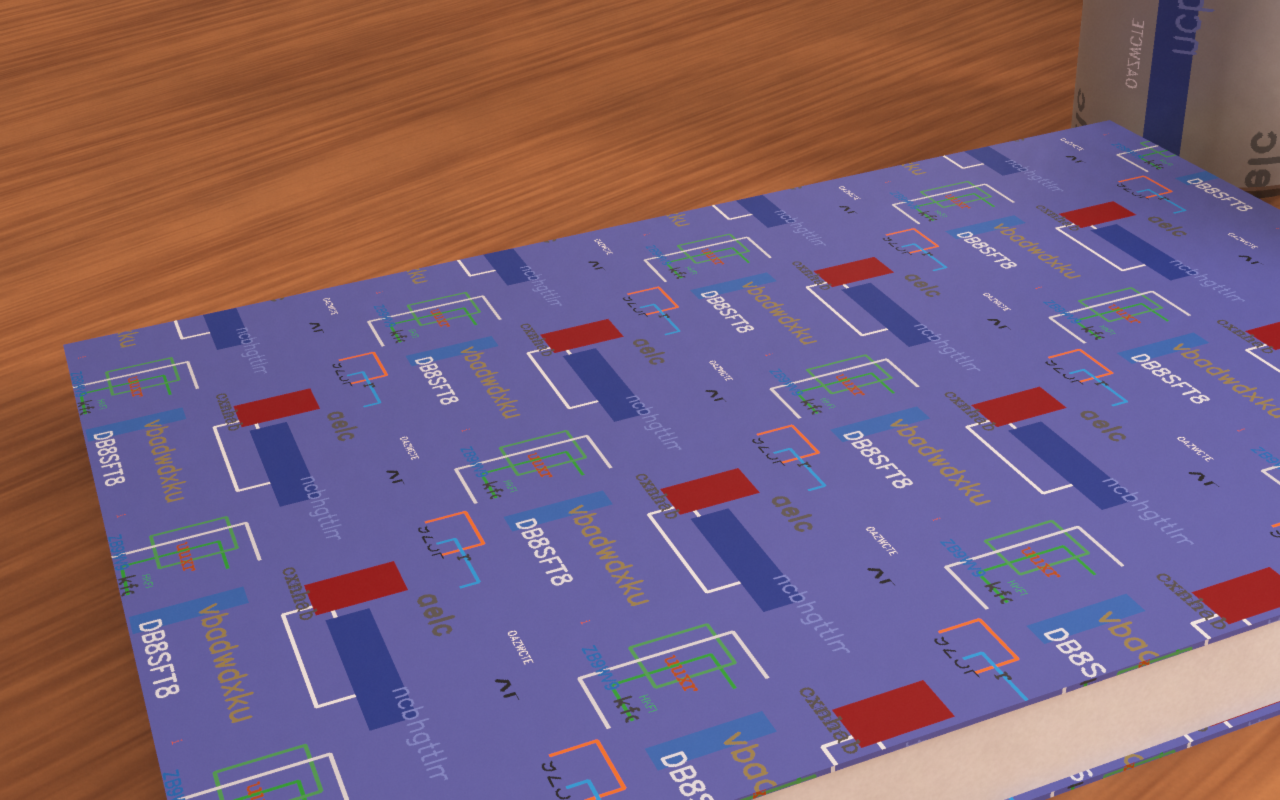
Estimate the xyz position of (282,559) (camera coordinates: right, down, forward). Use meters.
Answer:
(-0.054, 0.024, 0.247)

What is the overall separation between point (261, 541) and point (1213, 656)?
0.14 metres

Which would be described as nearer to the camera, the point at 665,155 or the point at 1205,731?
the point at 1205,731

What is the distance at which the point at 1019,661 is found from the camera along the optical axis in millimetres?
220

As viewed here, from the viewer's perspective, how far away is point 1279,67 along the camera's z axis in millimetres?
367

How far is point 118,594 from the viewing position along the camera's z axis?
274 millimetres

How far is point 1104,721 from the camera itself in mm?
224

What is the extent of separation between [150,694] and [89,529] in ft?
0.26

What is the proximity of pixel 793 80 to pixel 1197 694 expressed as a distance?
0.28 metres

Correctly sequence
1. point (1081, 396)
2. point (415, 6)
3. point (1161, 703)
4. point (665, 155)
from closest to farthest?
point (1161, 703) < point (1081, 396) < point (665, 155) < point (415, 6)

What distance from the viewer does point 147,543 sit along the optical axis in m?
0.25

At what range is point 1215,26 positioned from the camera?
365 mm

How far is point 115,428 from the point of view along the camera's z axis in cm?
28.3

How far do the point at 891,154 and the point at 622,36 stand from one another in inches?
4.93

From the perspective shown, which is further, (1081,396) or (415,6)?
(415,6)

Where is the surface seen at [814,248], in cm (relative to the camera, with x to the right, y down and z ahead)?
(3.5, -3.1, 33.1)

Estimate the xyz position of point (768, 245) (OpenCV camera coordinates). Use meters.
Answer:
(0.026, -0.031, 0.333)

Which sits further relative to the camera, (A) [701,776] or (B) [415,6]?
(B) [415,6]

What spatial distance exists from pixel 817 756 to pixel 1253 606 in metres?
0.07

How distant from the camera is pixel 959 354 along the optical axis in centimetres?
29.2

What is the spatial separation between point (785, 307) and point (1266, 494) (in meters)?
0.10

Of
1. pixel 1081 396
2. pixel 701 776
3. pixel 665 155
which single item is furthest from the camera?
pixel 665 155

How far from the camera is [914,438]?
0.27 meters
